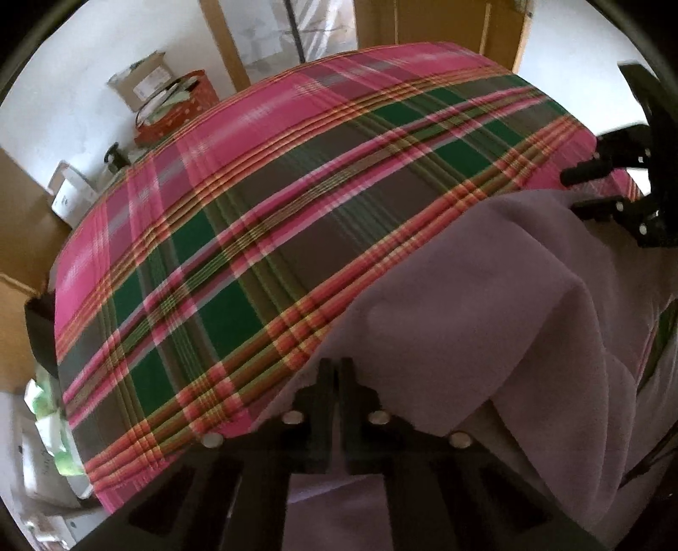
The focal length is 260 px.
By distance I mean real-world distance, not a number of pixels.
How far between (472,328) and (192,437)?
157 millimetres

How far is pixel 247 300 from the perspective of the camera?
0.449ft

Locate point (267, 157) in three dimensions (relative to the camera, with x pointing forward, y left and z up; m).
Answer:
(0.172, 0.052, 0.106)

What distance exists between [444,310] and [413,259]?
0.03 metres

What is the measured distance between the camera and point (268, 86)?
217 mm

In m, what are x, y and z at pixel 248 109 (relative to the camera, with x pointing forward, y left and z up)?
(0.203, 0.089, 0.190)

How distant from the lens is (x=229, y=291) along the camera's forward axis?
0.460ft

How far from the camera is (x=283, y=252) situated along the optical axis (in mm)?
143

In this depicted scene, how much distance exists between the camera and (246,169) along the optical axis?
0.560 feet

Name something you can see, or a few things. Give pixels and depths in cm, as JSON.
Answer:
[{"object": "plain mauve garment", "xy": [487, 305], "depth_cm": 10.6}, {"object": "pink bedspread", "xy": [296, 203], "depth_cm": 15.3}]

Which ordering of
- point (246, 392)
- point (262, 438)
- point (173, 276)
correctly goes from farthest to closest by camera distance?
point (173, 276) → point (246, 392) → point (262, 438)

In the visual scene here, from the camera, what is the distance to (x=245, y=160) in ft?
0.57

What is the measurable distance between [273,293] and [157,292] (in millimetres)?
89

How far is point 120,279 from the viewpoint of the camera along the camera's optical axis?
0.515ft

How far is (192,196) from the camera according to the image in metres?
0.17

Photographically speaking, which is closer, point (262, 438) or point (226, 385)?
point (262, 438)

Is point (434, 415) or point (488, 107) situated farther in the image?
point (488, 107)

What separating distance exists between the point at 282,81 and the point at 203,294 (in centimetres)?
26.0
